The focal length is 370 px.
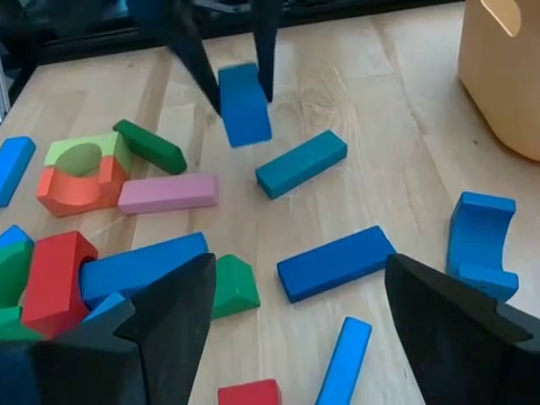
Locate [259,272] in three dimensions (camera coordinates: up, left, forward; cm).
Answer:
(-4.7, 0.7, 24.3)

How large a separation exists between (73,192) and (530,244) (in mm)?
331

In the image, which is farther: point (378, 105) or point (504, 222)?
point (378, 105)

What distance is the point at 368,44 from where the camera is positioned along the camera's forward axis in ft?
1.29

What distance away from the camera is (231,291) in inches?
8.43

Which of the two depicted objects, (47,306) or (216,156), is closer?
(47,306)

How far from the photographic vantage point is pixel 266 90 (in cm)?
24.8

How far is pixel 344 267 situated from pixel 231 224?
0.09 m

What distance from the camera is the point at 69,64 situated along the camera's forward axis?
0.45 metres

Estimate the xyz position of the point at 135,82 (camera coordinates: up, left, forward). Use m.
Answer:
(0.134, 0.151, 0.407)

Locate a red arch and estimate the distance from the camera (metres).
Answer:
(73, 192), 0.293 metres

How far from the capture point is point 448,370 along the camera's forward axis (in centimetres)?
7.5

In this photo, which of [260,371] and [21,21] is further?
[21,21]

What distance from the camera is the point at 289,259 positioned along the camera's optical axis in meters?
0.23

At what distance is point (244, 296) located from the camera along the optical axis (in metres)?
0.22

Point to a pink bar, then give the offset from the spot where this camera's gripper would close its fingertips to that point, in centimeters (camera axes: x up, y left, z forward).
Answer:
(167,192), offset (2.6, 8.8, 17.0)

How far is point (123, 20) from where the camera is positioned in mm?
458

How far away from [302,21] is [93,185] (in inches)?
12.00

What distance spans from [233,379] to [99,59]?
41.9cm
